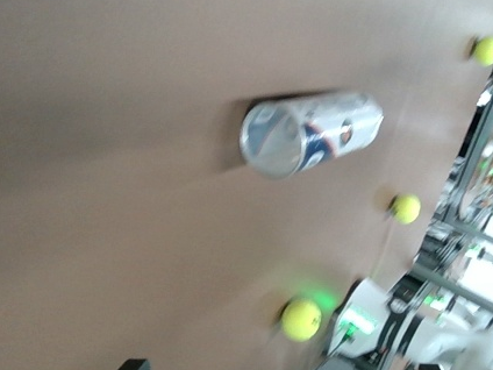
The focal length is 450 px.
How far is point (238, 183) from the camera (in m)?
0.498
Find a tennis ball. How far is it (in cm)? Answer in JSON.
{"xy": [488, 49], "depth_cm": 113.8}
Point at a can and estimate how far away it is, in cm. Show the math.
Location: (290, 136)
Edges: (307, 98), (316, 164)
Span in the image = √((316 - 307)² + (164 - 98)²) = 67 px
True span ≈ 7.2 cm
Depth = focal length · true span / span in the image = 450 · 7.2 / 67 = 48.4 cm
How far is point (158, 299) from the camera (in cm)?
45.8
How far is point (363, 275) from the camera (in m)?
1.169
